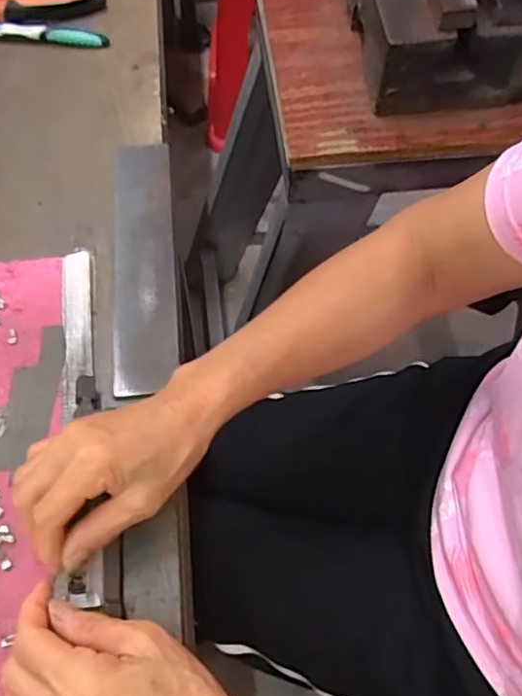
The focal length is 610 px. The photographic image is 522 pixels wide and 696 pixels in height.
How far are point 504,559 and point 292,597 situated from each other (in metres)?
0.228

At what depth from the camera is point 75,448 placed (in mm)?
334

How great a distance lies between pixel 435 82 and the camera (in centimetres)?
60.9

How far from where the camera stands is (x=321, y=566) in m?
0.569

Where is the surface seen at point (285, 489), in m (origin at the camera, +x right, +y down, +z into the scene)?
(0.023, 0.143, 0.597)

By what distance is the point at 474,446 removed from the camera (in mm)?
481

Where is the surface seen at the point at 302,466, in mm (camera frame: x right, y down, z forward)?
(41, 121, 607)

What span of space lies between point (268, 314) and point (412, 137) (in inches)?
12.05

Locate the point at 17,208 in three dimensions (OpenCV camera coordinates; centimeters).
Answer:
(-20.9, -11.7, 52.1)

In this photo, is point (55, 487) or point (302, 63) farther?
point (302, 63)

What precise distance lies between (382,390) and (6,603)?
0.397 metres

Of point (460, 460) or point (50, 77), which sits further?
point (50, 77)

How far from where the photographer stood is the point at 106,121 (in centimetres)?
57.1

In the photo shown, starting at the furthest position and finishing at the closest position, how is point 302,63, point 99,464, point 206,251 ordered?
point 206,251 → point 302,63 → point 99,464

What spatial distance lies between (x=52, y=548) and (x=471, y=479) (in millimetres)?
302

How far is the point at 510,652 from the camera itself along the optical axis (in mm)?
411

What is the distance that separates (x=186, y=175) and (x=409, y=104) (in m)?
0.867

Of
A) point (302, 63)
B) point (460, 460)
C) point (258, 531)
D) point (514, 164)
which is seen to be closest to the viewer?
point (514, 164)

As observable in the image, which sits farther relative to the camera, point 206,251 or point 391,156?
point 206,251

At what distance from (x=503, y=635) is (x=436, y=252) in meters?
0.265

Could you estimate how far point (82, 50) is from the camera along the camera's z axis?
615mm

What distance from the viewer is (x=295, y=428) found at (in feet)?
2.014

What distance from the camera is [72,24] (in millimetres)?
629
